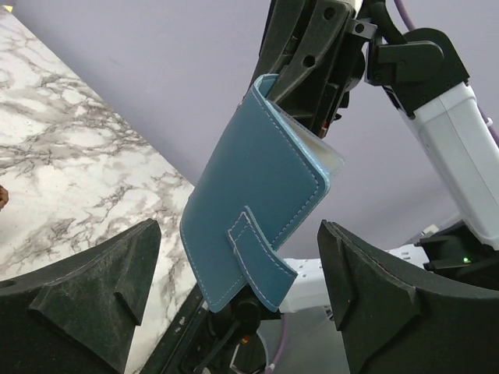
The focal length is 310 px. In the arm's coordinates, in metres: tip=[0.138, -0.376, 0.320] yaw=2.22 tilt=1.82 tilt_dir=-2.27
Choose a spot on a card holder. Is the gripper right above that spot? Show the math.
Card holder: at (269, 171)
Where the gripper would land: (238, 229)
Error right in the image ≈ -0.006 m (measured parallel to the ground, though from here the point appears right of the landing spot)
Error up in the image ≈ 0.010 m
Image right, in the arm's axes = (cos(yaw), sin(yaw)) = (cos(2.22), sin(2.22)) = (-0.605, 0.797)
Image up, in the arm's axes = (-sin(yaw), cos(yaw)) = (-0.797, -0.605)
Move = error right · image right + error up · image up = -0.006 · (-0.605, 0.797) + 0.010 · (-0.797, -0.605) = (-0.004, -0.011) m
Goal = tip + move = (0.138, -0.376) + (-0.004, -0.011) = (0.134, -0.387) m
Length of the move = √((-0.004)² + (-0.011)²) = 0.012 m
Lined up (within 0.02 m)? 0.012 < 0.02, so yes
